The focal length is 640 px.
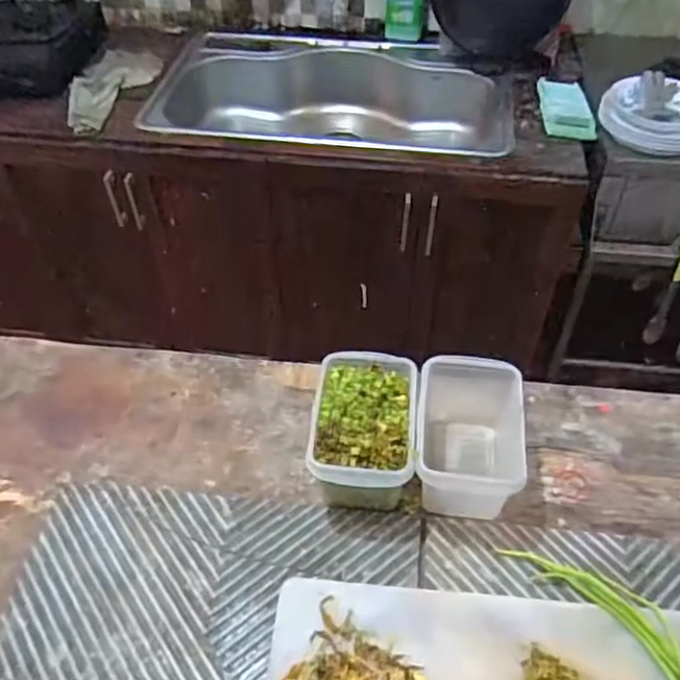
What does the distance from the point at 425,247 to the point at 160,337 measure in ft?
2.538

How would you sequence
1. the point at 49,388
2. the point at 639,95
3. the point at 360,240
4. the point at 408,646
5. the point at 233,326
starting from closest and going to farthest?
1. the point at 408,646
2. the point at 49,388
3. the point at 639,95
4. the point at 360,240
5. the point at 233,326

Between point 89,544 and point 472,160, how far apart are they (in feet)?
3.410

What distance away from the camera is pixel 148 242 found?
157.5cm

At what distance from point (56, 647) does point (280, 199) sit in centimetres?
109.7

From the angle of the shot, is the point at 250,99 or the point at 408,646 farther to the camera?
the point at 250,99

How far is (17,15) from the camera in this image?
162.5 cm

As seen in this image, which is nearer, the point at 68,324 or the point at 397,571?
the point at 397,571

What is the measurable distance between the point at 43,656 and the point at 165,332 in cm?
121.2

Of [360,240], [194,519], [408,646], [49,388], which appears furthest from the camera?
[360,240]

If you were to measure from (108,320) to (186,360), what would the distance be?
1003mm

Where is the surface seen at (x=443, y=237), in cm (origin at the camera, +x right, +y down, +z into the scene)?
(23.1, -22.8, 142.7)

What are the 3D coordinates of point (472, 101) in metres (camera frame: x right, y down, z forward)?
(0.355, -0.636, 1.714)

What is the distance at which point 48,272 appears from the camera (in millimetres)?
1699

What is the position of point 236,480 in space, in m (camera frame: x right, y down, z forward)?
(-0.116, 0.157, 0.718)

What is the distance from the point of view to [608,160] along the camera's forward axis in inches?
51.60

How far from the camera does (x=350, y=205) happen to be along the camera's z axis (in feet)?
4.793

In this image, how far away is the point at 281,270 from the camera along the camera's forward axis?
159.3 cm

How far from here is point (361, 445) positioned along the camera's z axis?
62.6 centimetres

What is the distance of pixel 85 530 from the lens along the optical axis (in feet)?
2.210

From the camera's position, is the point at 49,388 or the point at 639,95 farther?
the point at 639,95

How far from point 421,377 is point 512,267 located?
860 millimetres

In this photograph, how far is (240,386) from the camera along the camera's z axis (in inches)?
31.75
